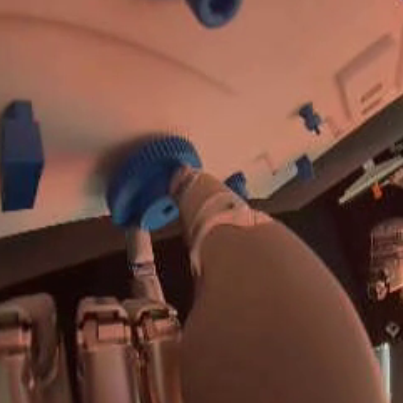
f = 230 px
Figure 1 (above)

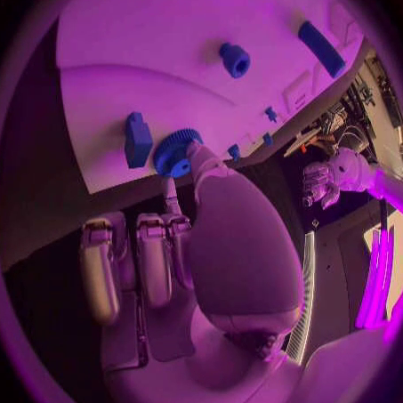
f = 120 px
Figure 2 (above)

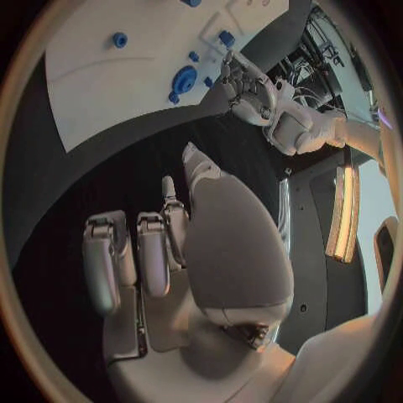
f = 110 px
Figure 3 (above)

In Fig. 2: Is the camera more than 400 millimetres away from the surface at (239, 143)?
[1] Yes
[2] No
2
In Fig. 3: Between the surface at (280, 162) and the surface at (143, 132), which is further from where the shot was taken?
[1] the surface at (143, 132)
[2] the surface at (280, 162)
2
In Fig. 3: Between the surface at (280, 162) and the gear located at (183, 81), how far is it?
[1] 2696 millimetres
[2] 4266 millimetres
1
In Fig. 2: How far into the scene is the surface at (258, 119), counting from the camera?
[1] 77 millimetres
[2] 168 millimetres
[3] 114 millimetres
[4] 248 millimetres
2
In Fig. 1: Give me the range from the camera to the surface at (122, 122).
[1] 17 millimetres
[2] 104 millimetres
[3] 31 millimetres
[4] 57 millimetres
2
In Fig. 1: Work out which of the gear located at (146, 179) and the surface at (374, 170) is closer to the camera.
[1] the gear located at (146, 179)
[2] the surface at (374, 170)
1
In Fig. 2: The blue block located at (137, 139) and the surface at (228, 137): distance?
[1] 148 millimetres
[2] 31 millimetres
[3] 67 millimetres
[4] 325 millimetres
1
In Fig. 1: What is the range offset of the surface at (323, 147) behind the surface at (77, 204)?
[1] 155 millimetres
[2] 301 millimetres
1
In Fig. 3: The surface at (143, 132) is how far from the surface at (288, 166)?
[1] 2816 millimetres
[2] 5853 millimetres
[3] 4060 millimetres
1
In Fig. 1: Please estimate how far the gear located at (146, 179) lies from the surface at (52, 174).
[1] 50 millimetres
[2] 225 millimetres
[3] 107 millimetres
1
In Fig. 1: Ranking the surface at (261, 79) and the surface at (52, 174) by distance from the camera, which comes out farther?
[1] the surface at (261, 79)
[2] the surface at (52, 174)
1
